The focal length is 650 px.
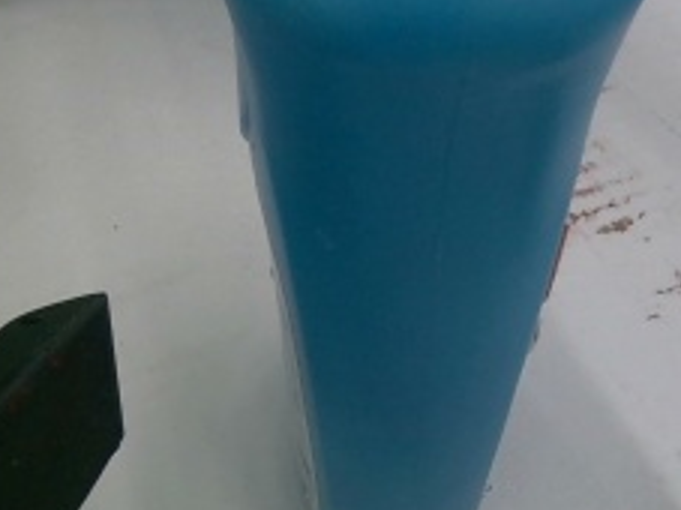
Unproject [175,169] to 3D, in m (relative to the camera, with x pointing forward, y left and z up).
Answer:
(0.282, 0.070, 0.036)

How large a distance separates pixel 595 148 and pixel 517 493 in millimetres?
167

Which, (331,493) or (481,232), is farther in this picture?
(331,493)

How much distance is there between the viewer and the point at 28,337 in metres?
0.079

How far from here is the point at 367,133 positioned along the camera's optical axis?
0.067m

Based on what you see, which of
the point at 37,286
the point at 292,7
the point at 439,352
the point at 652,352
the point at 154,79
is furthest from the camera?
the point at 154,79

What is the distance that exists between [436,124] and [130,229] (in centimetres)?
21.5

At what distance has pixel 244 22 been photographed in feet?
0.216

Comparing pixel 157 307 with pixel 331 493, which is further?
pixel 157 307

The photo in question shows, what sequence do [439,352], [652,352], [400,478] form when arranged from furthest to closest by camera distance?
[652,352]
[400,478]
[439,352]

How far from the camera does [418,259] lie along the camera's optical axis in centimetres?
8.1

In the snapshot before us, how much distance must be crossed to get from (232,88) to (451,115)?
273 millimetres

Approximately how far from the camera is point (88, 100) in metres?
0.318

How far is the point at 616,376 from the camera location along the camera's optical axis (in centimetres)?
20.9

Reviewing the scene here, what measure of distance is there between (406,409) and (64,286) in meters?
0.176

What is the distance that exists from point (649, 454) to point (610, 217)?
10.1 centimetres

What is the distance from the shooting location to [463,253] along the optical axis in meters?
0.081

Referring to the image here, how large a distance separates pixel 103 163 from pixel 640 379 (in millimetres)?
229

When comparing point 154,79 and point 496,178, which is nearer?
point 496,178

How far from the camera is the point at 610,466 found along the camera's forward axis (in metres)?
0.189

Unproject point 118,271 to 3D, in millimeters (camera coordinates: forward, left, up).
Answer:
(245, 83, -6)

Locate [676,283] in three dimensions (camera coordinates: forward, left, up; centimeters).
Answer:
(23.5, -12.3, -1.0)

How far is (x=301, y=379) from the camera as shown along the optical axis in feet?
0.365
